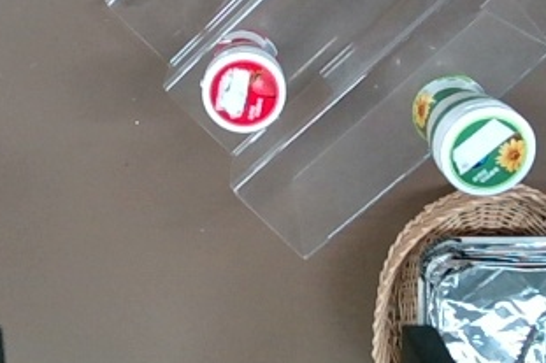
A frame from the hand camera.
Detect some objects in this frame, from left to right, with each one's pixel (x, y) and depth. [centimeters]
- red and white cup: [243, 83], 41.6 cm
- white sunflower-label container: [478, 142], 38.4 cm

